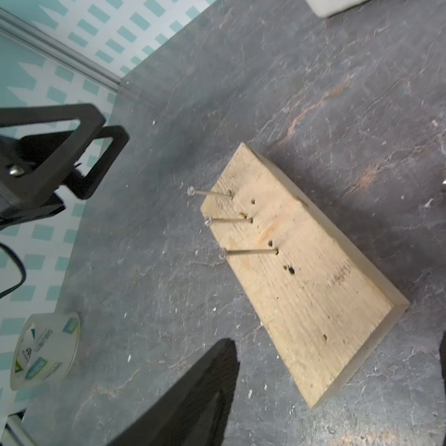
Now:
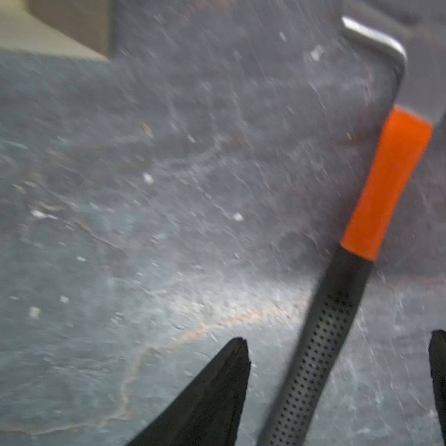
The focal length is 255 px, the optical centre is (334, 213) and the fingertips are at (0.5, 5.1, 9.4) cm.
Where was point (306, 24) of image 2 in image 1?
[419, 186]
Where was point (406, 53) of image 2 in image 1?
out of view
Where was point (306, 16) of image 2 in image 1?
[418, 182]
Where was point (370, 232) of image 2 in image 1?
out of view
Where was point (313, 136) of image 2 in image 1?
[433, 265]
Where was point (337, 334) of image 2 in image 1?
out of view
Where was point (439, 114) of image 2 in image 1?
out of view
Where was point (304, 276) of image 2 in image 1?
[437, 401]
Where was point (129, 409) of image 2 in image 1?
out of view
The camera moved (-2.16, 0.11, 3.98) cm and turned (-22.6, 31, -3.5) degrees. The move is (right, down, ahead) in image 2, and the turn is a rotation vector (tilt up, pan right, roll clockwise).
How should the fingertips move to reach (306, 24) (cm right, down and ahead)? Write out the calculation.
Match in image 1: (419, 186)
Lens distortion: small, but non-square pixels can throw off triangulation
Depth ≈ 13.7 cm
Right of the camera ≈ -1.5 cm
Down from the camera ≈ -9.5 cm
From the fingertips = (right, down, depth) - fingertips = (-1.5, -9.5, 13.7) - (0.5, 5.1, 9.4) = (-2.0, -14.6, 4.3) cm
If I closed now, would that point be between the fingertips? no
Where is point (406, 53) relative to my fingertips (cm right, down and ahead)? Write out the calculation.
Match in image 1: out of view, so can't triangulate
Depth ≈ 13.2 cm
Right of the camera ≈ 3.7 cm
Down from the camera ≈ -7.7 cm
From the fingertips = (right, down, depth) - fingertips = (3.7, -7.7, 13.2) - (0.5, 5.1, 9.4) = (3.2, -12.8, 3.8) cm
If I closed now, would that point be between the fingertips? no
